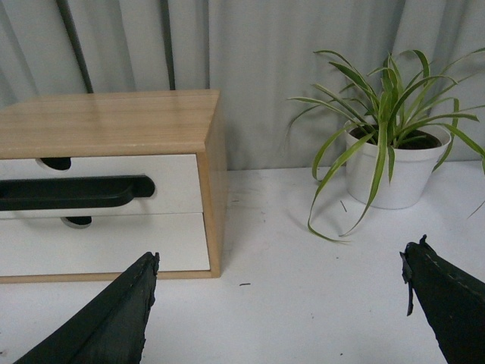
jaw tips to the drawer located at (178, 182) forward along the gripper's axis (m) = 0.228
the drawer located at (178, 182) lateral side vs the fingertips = left
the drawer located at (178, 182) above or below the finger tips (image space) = above
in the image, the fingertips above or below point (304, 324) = above
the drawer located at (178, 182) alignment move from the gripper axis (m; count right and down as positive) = -0.083, 0.102
